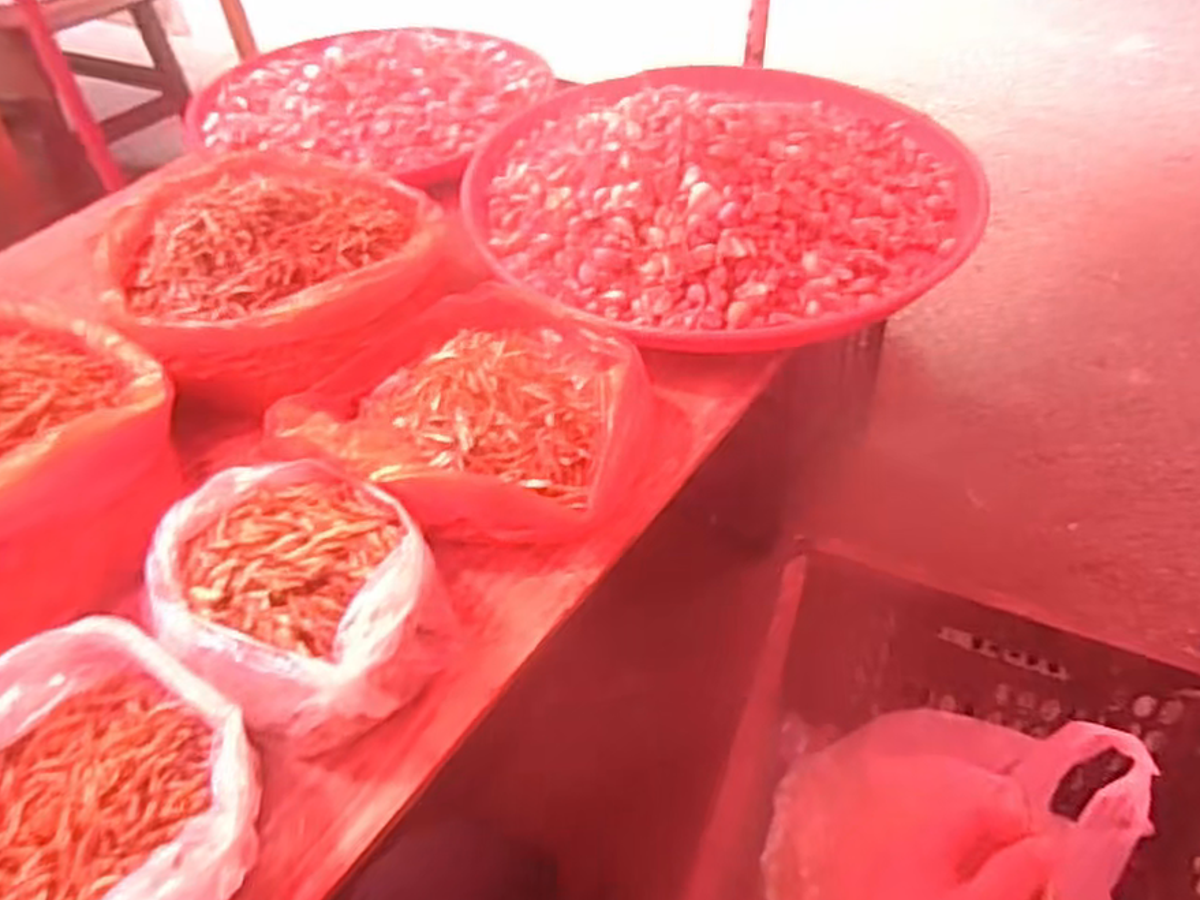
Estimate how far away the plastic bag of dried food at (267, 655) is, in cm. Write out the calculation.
Edges: (198, 487), (408, 704)
Actual span ≈ 22.7 cm
Span in the image = sqrt((408 - 198)^2 + (704 - 487)^2) = 302 px
Focal length ≈ 910 px
Depth = focal length * actual span / span in the image = 910 * 22.7 / 302 = 68.4 cm
